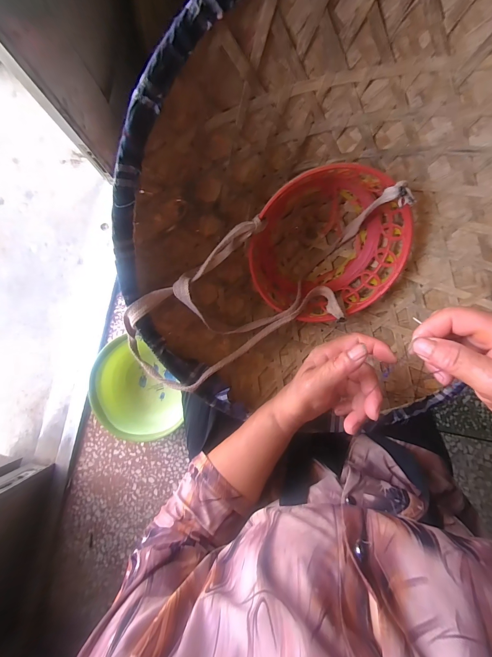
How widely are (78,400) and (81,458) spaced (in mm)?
155

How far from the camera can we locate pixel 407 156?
29.2 cm

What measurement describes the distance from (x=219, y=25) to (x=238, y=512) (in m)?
0.44

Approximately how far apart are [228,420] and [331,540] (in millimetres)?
174

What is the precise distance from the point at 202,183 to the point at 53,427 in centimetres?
83.5

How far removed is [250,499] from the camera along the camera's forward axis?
0.34 metres

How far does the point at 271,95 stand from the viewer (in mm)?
242

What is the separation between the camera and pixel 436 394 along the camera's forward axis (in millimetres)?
342

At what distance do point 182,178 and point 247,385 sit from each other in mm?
246

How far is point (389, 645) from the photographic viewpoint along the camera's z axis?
0.16 m

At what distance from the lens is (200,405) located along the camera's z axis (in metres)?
0.37

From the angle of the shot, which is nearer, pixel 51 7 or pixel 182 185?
pixel 182 185

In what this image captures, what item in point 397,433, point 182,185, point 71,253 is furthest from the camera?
point 71,253

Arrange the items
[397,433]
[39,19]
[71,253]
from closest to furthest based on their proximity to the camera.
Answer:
[397,433] → [39,19] → [71,253]

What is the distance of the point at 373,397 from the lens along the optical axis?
0.27 meters

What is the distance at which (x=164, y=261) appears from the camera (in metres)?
0.29

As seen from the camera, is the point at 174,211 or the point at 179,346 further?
the point at 179,346

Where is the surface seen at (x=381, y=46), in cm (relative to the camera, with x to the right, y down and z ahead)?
(10.6, -22.0, 22.1)

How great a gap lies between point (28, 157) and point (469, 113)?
3.771ft

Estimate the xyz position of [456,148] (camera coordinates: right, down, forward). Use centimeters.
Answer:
(20.3, -17.3, 27.2)

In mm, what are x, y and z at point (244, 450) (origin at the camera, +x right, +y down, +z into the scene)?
(-1, 138, 319)

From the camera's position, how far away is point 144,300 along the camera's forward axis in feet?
0.91
